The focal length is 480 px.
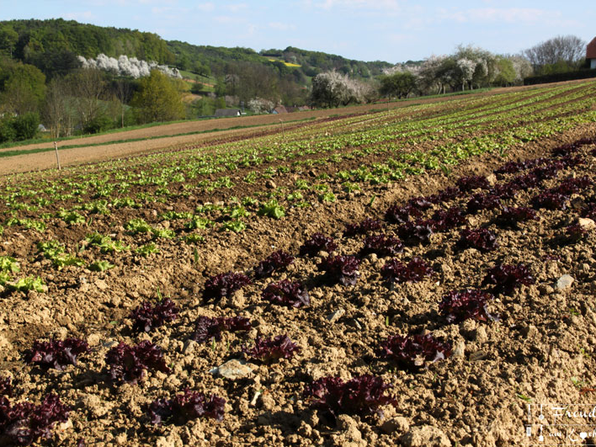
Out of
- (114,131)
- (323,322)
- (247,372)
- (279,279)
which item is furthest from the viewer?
(114,131)

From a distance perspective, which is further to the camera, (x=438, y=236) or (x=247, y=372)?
(x=438, y=236)

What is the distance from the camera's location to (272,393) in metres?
4.28

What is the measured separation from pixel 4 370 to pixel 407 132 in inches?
881

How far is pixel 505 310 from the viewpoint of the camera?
5.45 meters

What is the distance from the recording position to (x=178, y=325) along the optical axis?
5.85 m

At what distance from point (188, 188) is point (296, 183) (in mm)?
3168

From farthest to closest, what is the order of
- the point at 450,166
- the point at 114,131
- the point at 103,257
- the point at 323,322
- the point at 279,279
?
the point at 114,131 > the point at 450,166 > the point at 103,257 > the point at 279,279 > the point at 323,322

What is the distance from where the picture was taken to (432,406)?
3.99 m

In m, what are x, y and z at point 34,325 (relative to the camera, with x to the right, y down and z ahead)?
(-3.38, 1.30, 6.16)

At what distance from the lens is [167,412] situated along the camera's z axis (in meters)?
3.96

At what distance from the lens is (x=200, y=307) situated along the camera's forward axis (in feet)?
20.6

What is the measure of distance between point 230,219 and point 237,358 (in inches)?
209

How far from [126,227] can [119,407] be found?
593 cm

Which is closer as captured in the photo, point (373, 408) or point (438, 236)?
point (373, 408)

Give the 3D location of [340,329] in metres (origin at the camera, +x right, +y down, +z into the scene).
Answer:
(0.47, 1.17, 5.31)

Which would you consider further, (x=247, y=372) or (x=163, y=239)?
(x=163, y=239)

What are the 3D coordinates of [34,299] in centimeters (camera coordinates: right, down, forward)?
(-358, 103, 655)

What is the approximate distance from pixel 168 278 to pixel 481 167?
10.3m

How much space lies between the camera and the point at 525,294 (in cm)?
577

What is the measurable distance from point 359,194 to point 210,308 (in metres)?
6.10

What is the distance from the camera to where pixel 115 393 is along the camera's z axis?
14.9 feet

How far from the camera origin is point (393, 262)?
21.8 feet
